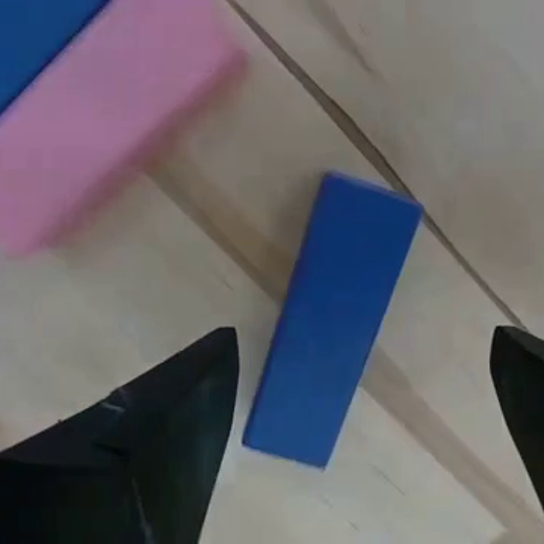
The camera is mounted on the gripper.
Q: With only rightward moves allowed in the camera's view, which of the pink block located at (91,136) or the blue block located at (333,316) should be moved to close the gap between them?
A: the pink block
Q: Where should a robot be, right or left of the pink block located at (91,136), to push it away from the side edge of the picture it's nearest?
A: left
